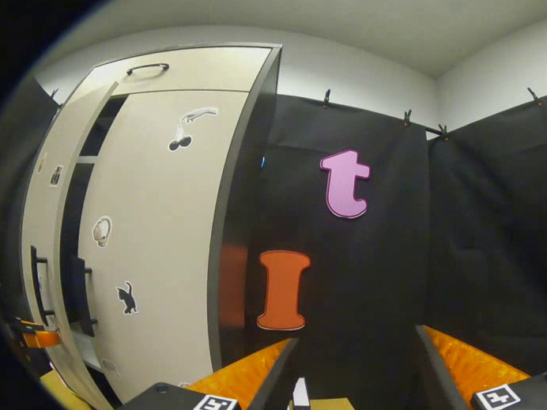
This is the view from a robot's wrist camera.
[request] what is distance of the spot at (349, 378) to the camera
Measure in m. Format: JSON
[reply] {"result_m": 0.659}
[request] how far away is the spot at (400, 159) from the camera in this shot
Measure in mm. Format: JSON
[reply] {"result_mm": 859}
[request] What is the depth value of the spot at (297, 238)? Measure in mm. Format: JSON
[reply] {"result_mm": 767}
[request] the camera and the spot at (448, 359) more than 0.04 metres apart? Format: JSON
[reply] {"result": true}
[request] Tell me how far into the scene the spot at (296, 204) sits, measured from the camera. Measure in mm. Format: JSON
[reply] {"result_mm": 793}
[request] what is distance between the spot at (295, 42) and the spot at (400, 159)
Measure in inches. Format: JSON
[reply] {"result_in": 56.2}
